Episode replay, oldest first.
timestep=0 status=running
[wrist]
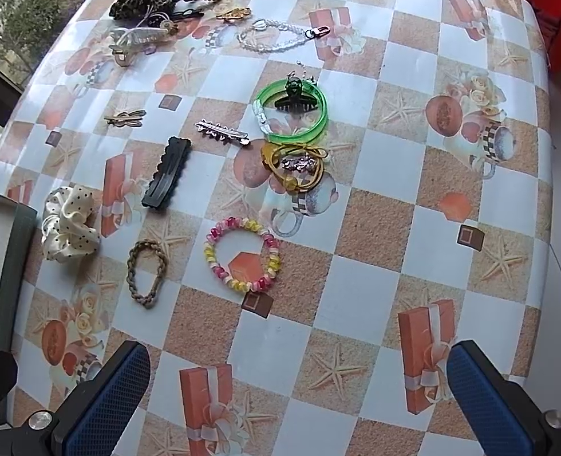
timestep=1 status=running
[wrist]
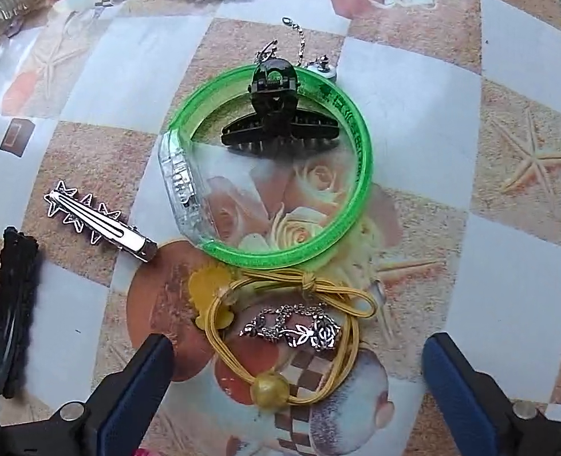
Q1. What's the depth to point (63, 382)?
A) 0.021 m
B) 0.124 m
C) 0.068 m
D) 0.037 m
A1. B

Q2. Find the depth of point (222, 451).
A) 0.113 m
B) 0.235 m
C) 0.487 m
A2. A

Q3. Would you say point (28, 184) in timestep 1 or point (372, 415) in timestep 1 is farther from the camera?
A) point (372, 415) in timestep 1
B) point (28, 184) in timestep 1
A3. B

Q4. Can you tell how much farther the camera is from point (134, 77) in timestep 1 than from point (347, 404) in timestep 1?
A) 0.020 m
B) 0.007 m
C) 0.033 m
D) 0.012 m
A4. C

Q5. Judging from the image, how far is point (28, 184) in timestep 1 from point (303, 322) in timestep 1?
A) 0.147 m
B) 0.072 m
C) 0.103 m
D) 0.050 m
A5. A

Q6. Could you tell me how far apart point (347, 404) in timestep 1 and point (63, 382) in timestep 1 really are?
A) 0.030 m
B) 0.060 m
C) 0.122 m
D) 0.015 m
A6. C

